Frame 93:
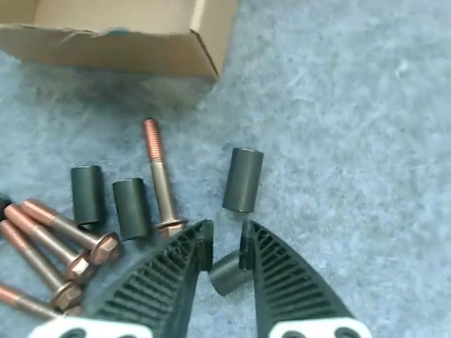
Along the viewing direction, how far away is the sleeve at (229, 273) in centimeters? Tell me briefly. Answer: I'd estimate 16.3 cm.
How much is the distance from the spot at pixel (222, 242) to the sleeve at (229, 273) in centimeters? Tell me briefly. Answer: Around 2.3 cm.
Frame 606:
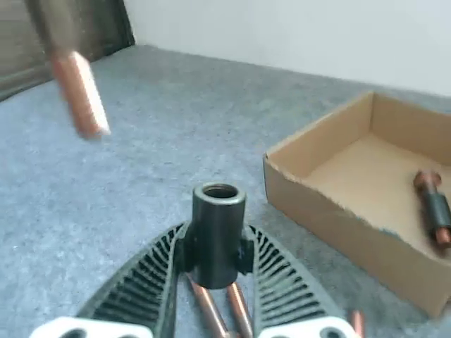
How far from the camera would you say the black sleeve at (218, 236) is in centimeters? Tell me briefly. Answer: The camera is 10.7 cm from the black sleeve at (218, 236).
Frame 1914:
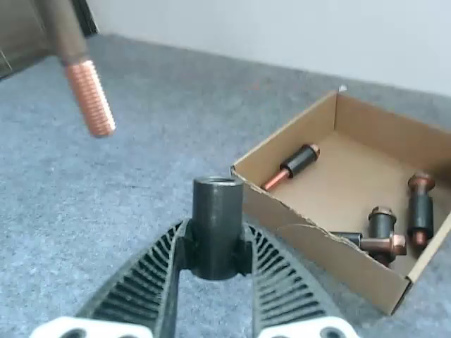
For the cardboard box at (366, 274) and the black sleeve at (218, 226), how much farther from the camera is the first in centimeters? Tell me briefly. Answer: That's about 9.5 cm.
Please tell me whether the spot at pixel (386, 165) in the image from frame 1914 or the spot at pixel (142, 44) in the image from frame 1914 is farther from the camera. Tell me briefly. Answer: It would be the spot at pixel (142, 44) in the image from frame 1914.
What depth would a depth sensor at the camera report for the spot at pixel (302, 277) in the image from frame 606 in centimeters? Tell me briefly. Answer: I'd estimate 9.2 cm.
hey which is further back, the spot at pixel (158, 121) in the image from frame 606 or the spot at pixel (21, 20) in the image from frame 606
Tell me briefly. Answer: It's the spot at pixel (21, 20) in the image from frame 606.
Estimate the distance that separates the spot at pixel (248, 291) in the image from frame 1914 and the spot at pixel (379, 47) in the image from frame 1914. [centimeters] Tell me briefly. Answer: Somewhere around 34.0 cm.
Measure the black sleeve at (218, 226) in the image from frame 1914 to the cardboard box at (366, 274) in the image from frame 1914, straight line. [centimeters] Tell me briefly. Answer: About 14.0 cm.
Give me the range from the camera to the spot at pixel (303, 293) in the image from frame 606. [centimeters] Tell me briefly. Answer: 8.6 cm from the camera.
